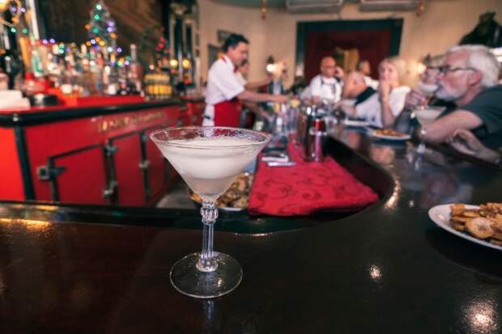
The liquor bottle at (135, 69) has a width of 0.08 m.
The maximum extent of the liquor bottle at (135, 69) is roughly 0.28 m.
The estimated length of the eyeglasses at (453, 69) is 0.14 m.
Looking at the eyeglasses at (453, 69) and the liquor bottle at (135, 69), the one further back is the liquor bottle.
